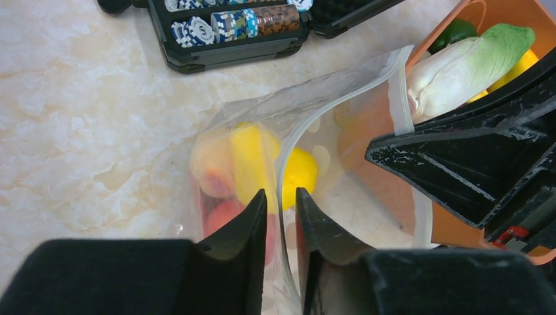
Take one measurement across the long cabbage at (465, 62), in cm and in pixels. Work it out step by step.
Actual size ≈ 6.9 cm
Opposite edges: (455, 43), (481, 91)
Size in pixels = √((481 - 455)² + (91 - 43)²) = 55 px
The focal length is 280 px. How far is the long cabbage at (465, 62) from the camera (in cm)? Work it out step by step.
Depth = focal length · actual size / size in pixels = 280 · 6.9 / 55 = 35.1 cm
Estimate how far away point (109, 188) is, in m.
0.336
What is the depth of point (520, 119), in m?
0.123
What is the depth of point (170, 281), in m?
0.031
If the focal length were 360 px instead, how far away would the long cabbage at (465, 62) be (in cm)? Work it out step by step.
Depth = focal length · actual size / size in pixels = 360 · 6.9 / 55 = 45.2 cm
